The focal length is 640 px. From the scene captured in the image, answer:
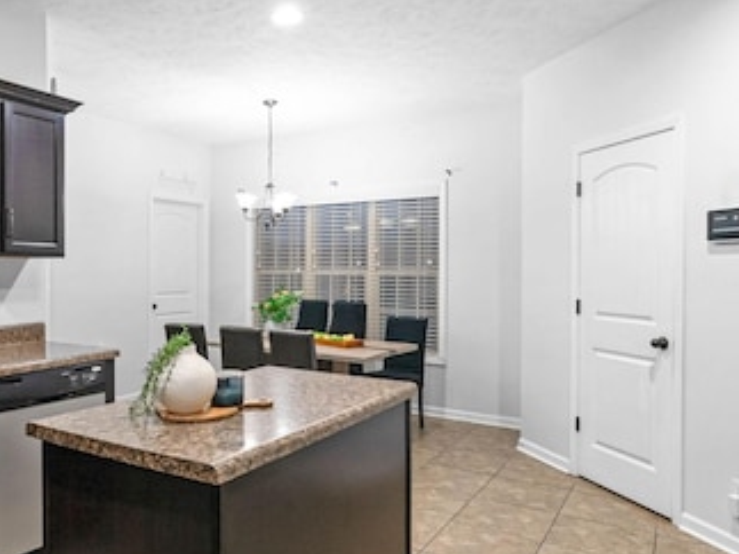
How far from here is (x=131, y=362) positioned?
573 cm

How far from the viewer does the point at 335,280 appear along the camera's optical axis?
20.8 ft

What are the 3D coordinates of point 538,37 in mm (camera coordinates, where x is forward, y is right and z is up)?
(4088, 978, 1449)

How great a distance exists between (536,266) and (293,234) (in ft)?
8.82

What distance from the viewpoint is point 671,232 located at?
3.64 m

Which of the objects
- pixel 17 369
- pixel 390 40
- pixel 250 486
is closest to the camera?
pixel 250 486

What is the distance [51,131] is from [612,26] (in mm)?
3187

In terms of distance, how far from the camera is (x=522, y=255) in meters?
4.94

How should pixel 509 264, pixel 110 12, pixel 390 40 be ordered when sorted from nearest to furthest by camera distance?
pixel 110 12, pixel 390 40, pixel 509 264

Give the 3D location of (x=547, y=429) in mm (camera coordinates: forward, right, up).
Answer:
(4598, 1138, -1010)

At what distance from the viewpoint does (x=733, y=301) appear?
10.9 ft

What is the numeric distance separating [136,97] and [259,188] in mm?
1970

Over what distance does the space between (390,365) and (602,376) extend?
1.83 m

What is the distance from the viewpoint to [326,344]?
4789mm

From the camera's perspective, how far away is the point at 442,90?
16.9 ft

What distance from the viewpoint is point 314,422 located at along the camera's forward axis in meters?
1.66

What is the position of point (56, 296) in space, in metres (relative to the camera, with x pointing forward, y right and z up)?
(4.97, -2.62, -0.16)

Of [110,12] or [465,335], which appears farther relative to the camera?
[465,335]

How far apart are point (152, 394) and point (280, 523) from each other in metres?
0.47

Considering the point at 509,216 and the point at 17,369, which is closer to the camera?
the point at 17,369

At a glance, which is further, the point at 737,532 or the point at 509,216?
the point at 509,216

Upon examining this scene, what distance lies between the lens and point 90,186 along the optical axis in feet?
17.6

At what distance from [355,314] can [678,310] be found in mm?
2781
